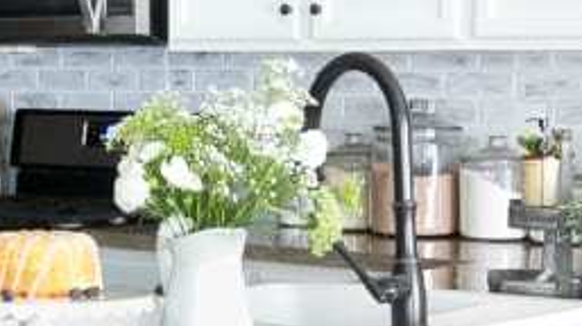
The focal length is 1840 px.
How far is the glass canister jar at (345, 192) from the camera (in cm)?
476.6
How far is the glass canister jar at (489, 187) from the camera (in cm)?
443.4
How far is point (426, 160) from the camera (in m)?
4.590
